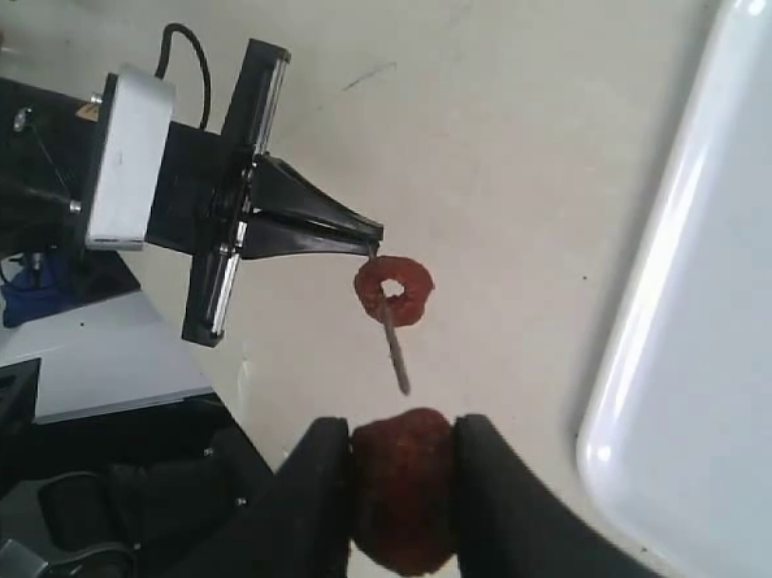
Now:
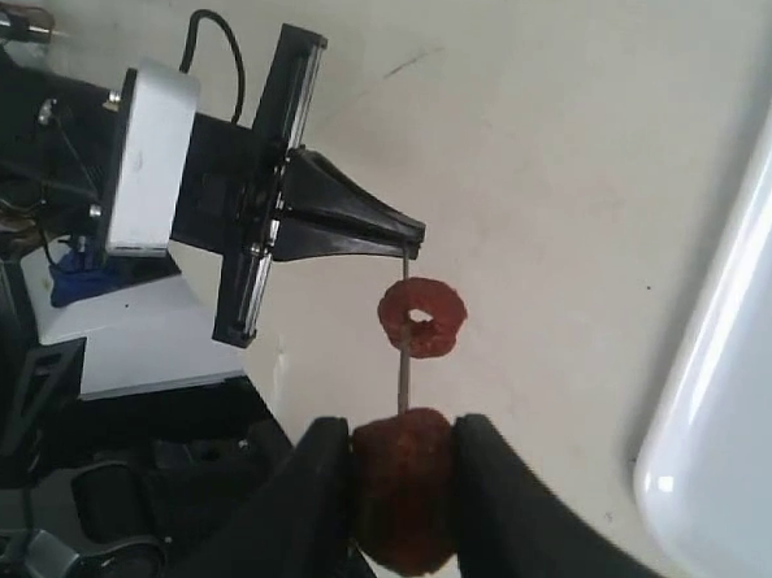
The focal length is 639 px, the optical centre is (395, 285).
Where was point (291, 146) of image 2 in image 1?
[257, 152]
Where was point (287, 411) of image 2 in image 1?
[252, 416]
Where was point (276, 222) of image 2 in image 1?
[243, 224]
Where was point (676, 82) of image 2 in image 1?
[601, 93]
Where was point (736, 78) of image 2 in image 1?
[652, 88]
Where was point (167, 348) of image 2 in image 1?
[124, 367]
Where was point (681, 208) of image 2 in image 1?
[610, 205]
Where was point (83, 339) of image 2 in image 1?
[38, 360]
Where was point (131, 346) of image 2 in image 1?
[88, 365]
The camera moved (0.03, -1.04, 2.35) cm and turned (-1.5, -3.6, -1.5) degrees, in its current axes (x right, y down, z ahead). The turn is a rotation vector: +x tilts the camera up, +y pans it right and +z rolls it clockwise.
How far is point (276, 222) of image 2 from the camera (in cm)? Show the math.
In image 1: (243, 224)
Lens distortion: small
With the camera's turn undone = (243, 224) rotated by (1.5, 3.6, 1.5) degrees = (286, 205)
Disparity in y = 205 − 222 = -17 px
Pixels from centre = 205 − 285 = -80 px
Depth = (focal length × move down − pixels from centre × move ahead) ÷ disparity = (639 × (-1.04) − (-80) × 2.35) ÷ (-17) = (-664.56 − (-188)) ÷ (-17) = -476.56 ÷ (-17) = 28.0 cm
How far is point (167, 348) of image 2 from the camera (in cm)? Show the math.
In image 1: (124, 367)
Lens distortion: small
With the camera's turn undone = (124, 367) rotated by (1.5, 3.6, 1.5) degrees = (169, 342)
Disparity in y = 342 − 348 = -6 px, too small to triangulate
Depth by eye ≈ 128.6 cm
